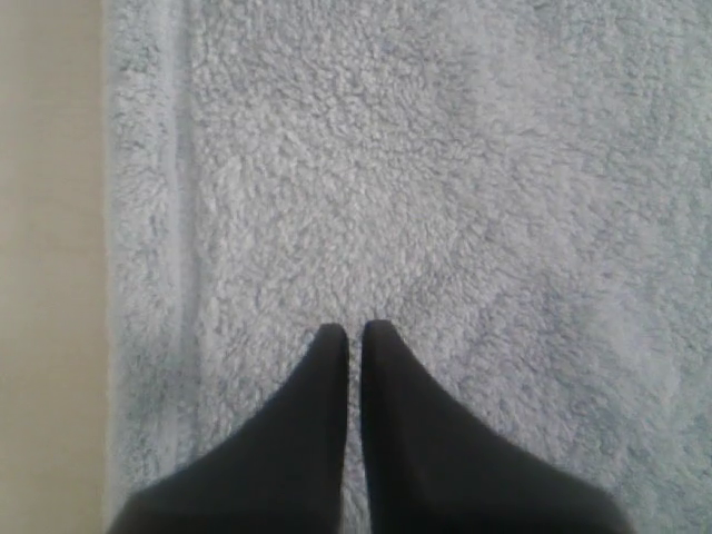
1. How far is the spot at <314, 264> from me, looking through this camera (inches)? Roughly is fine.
about 6 inches
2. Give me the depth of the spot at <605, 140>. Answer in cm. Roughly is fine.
about 15 centimetres
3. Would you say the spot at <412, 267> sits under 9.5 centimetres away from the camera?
no
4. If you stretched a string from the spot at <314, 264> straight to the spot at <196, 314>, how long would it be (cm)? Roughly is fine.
about 3 centimetres
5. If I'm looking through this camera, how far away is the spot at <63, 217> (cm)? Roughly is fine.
about 15 centimetres
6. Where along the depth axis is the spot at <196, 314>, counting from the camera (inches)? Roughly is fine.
about 5 inches
